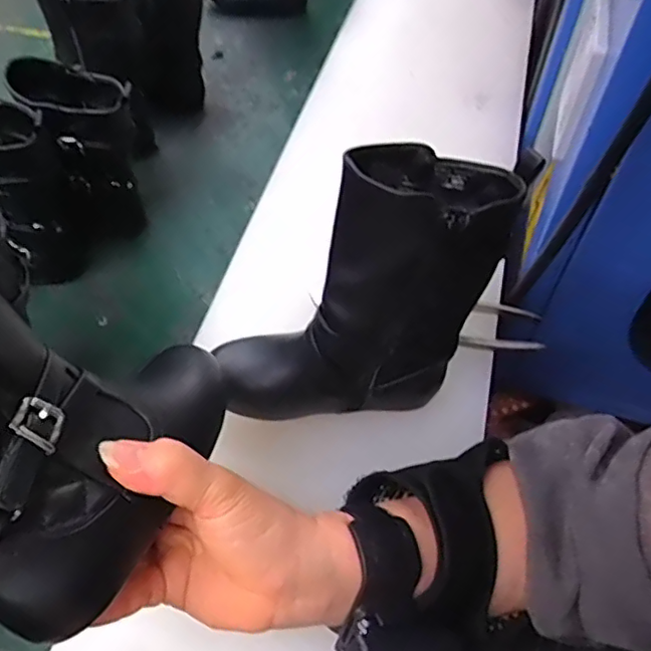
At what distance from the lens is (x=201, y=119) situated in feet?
2.490

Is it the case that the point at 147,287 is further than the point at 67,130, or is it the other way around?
the point at 147,287

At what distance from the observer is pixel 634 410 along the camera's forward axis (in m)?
0.649

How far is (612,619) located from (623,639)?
17mm

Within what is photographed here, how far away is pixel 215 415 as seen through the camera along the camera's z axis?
32.5cm

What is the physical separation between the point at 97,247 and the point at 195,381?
0.339m

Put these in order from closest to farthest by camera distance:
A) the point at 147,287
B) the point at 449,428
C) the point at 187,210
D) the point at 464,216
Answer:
the point at 464,216 → the point at 449,428 → the point at 147,287 → the point at 187,210

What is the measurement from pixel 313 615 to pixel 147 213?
482 millimetres

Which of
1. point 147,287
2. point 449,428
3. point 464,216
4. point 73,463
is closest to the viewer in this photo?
point 73,463

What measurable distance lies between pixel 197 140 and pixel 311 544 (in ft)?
1.932

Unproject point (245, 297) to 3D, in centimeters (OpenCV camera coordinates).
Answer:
(-6.5, -2.2, 47.7)

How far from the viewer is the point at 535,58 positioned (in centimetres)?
67.8

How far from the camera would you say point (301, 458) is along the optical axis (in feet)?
1.436

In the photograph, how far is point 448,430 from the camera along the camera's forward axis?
0.464 metres

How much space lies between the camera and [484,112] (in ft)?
2.238

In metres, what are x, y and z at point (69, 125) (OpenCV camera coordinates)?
(-0.215, -0.168, 0.494)

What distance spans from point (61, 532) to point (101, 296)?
38.1cm

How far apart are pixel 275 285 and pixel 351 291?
10.6 centimetres

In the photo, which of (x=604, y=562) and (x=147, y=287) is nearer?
(x=604, y=562)

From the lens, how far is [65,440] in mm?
255

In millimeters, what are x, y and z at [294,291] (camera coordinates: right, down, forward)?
(-23, -25, 444)

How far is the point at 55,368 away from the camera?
26.6 cm
